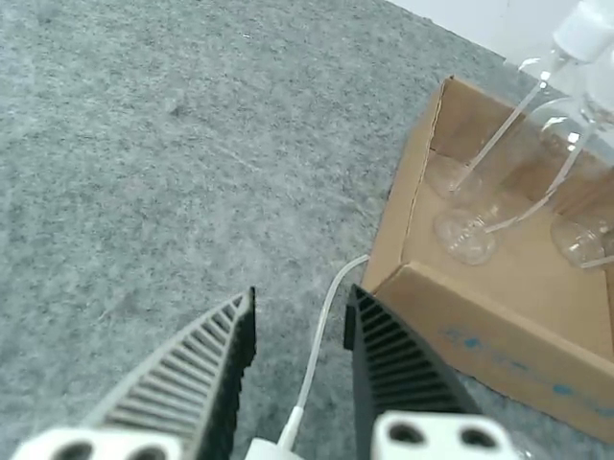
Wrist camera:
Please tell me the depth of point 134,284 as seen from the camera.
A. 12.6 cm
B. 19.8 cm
B
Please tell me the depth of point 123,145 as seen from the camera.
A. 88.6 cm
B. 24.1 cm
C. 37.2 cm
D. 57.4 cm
B
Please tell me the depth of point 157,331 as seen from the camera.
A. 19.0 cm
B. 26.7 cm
A
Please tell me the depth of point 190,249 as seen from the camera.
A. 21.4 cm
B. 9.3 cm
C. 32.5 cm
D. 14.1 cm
A
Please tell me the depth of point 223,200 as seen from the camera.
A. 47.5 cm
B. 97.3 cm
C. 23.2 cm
C
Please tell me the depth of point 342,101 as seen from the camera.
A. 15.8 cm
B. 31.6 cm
B
